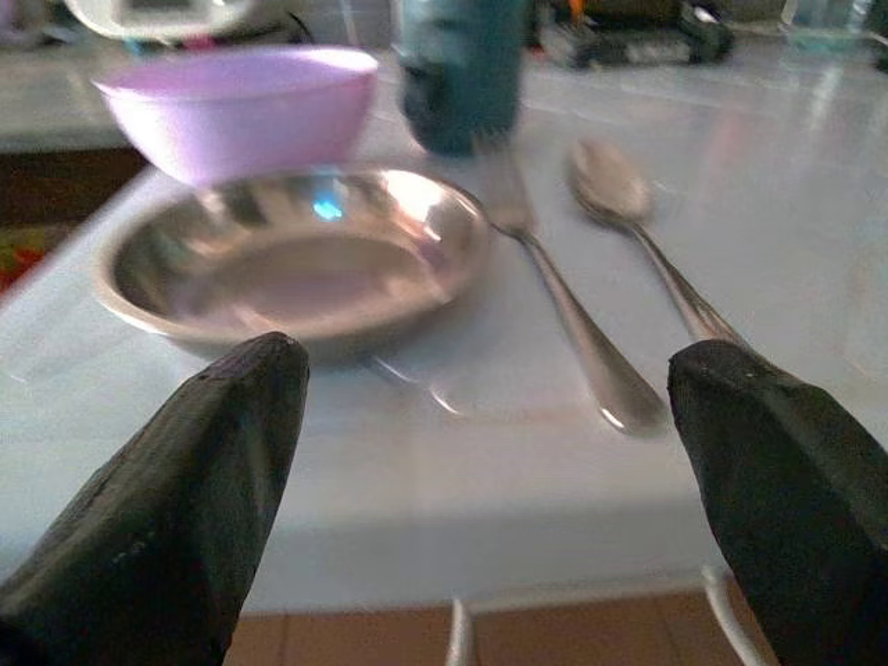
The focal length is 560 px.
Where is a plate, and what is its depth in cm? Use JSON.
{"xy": [293, 255], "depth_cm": 24.9}
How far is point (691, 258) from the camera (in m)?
0.246
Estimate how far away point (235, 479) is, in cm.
7.0
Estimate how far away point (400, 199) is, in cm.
25.9
